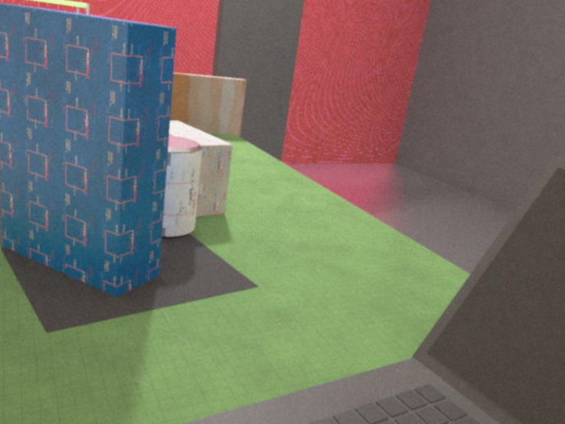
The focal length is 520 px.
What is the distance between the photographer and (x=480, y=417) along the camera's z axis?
0.37m

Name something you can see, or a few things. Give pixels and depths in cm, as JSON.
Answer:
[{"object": "box", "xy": [84, 142], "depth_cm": 44.1}]

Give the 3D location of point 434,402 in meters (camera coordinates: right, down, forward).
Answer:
(0.108, 0.136, 0.373)

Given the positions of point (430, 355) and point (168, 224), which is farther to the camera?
point (168, 224)

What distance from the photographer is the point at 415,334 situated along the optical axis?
1.588 feet

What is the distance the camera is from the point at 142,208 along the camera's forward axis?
18.29 inches

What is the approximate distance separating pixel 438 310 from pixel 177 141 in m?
0.35

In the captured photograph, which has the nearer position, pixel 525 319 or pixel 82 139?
pixel 525 319

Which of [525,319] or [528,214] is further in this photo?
[528,214]

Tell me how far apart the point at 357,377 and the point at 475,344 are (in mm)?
94

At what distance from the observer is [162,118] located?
0.46 metres

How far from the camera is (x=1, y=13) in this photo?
45.2 centimetres

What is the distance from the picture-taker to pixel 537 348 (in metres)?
0.37

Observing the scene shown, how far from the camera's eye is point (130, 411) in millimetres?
334

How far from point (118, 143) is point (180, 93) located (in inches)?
31.37

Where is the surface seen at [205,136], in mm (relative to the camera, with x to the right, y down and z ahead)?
(-108, -105, 718)

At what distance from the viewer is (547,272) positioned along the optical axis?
39.2 cm

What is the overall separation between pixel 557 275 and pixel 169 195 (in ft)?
1.28
